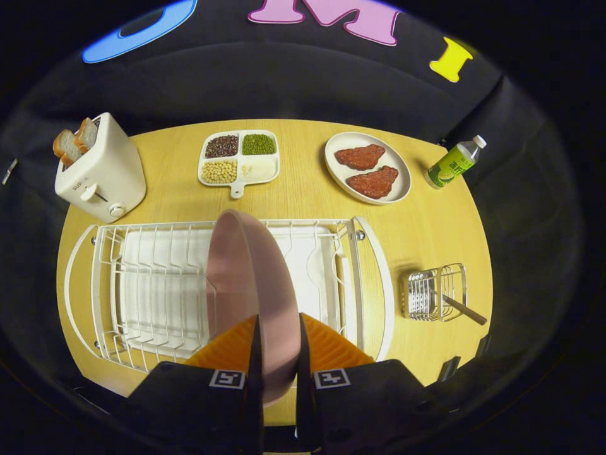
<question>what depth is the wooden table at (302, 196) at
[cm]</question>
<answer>36.3 centimetres</answer>
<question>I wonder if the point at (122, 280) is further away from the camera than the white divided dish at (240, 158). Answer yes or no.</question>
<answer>no</answer>
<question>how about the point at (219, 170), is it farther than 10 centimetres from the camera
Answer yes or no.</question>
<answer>yes</answer>
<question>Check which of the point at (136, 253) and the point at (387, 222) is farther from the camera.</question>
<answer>the point at (387, 222)</answer>
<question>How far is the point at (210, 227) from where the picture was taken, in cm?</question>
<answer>29.6 centimetres</answer>
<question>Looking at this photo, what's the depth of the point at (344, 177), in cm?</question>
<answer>39.1 centimetres</answer>
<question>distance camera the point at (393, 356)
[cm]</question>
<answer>27.0 centimetres</answer>
